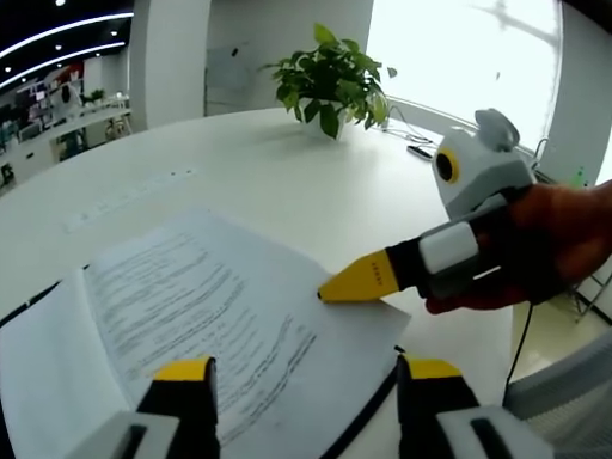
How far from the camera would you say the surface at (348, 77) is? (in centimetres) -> about 62.1 centimetres
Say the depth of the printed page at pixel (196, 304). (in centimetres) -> about 20.5 centimetres
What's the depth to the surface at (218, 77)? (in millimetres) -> about 2817 millimetres
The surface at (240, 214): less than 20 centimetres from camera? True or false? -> false
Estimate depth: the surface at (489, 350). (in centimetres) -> about 19.0 centimetres
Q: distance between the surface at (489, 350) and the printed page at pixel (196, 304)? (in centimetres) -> about 30.0 centimetres
